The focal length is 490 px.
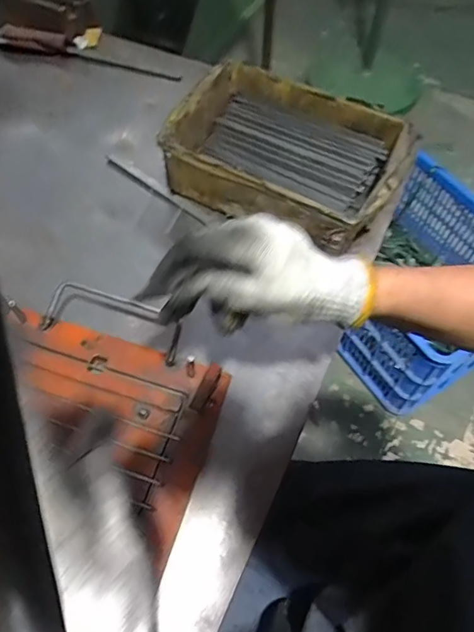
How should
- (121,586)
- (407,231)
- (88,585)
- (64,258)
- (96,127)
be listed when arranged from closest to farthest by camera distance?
(88,585)
(121,586)
(64,258)
(96,127)
(407,231)

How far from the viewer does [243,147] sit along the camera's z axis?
609 millimetres

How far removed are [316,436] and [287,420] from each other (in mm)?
735

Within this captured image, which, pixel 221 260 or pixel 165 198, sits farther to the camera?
pixel 165 198

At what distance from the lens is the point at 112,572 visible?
0.190 metres

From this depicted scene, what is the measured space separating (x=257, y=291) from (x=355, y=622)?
1.016 ft

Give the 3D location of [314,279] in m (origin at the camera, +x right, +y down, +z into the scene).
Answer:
(0.052, -0.025, 0.331)

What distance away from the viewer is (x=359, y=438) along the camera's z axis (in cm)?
114.4

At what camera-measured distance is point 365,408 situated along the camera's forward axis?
1171 millimetres

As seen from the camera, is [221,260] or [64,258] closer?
[221,260]

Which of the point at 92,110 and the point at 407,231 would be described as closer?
the point at 92,110

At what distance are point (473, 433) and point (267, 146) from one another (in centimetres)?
90.0

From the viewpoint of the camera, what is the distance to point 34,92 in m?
0.710

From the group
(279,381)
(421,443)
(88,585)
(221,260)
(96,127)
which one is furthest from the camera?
(421,443)

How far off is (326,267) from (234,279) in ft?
0.223

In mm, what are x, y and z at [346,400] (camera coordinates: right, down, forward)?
(264, 205, 1188)

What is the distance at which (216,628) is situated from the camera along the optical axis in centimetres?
37.2

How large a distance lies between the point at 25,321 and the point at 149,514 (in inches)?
8.43

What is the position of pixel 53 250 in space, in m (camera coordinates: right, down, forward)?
(-0.198, -0.070, 0.530)

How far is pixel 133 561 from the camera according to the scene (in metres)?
0.195

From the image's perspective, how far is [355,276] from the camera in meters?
0.342

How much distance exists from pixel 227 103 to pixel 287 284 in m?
0.412

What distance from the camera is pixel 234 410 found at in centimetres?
45.2
